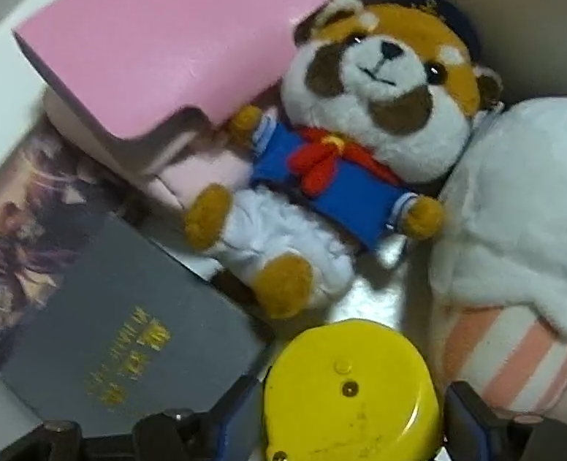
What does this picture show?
It shows a close-up of a plush toy in a sailor outfit among a pink item, a dark grey box, a round yellow object and another soft toy, with dark gripper parts at the bottom edge.

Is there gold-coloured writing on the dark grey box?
Yes, the dark grey box has gold-coloured writing on it.

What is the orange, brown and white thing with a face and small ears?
It is a plush toy that looks like a red panda.

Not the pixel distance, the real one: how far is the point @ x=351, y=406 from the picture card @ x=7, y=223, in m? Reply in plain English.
A straight line from the point @ x=351, y=406 to the picture card @ x=7, y=223 would be 0.152 metres long.

